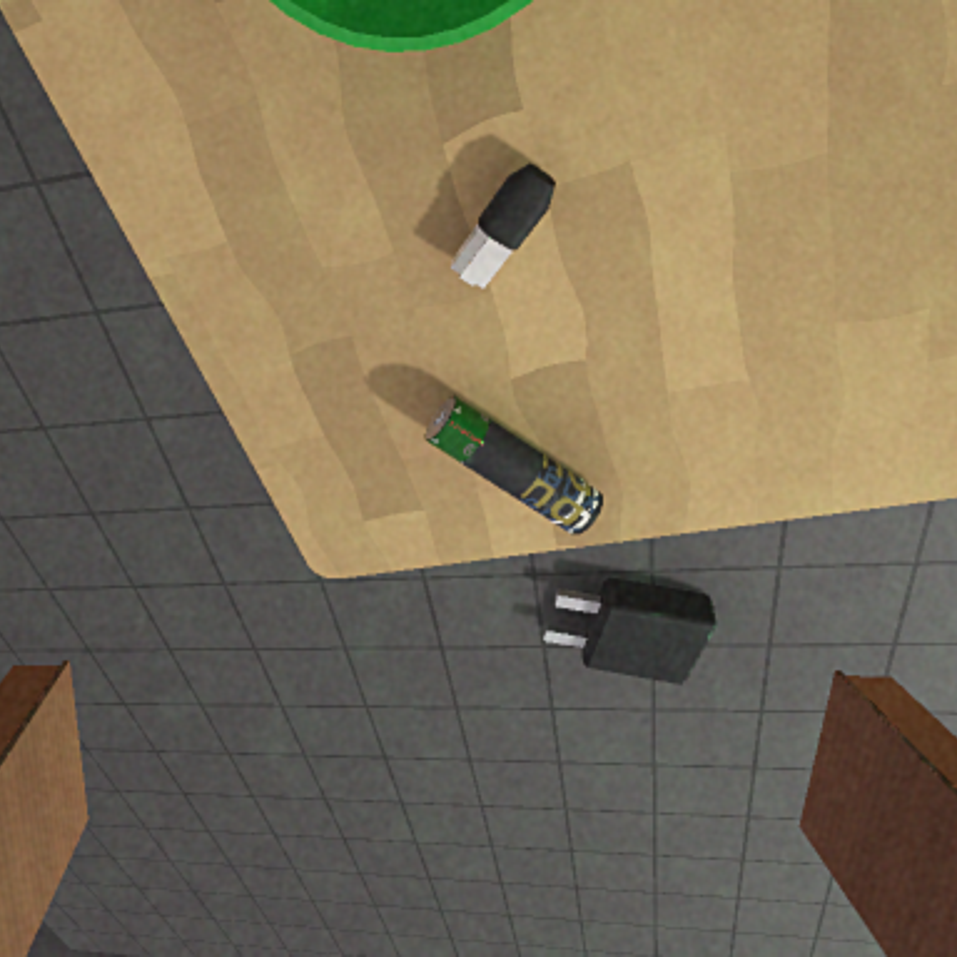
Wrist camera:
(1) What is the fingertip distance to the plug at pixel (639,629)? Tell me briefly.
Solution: The fingertips are 242 millimetres from the plug at pixel (639,629).
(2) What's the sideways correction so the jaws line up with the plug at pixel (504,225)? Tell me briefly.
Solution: Roughly 28 millimetres right.
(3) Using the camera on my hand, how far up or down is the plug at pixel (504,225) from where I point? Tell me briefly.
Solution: Around 53 millimetres up, I think.
